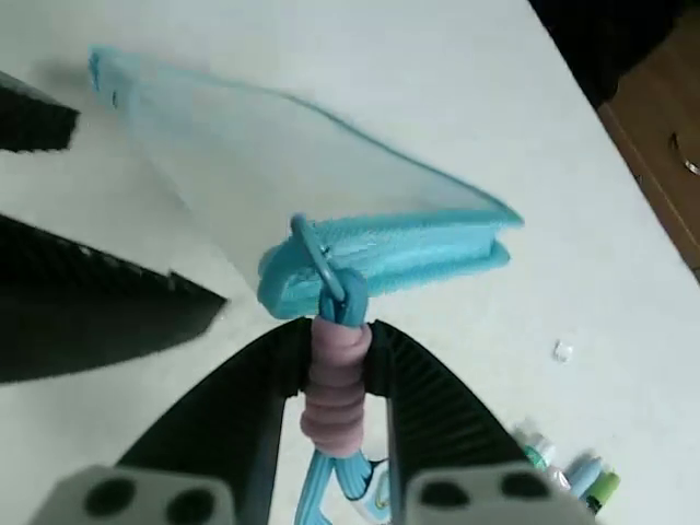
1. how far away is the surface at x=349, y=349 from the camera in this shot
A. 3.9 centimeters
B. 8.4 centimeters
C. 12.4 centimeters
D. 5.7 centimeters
C. 12.4 centimeters
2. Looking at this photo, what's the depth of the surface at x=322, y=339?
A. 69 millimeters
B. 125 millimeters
B. 125 millimeters
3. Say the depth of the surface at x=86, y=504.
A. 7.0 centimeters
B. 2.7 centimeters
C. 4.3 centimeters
A. 7.0 centimeters
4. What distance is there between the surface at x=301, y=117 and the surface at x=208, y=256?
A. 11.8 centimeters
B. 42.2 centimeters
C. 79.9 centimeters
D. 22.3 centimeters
A. 11.8 centimeters
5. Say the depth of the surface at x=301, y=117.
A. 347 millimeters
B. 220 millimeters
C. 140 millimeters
A. 347 millimeters
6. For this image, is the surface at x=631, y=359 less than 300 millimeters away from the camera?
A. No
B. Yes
A. No
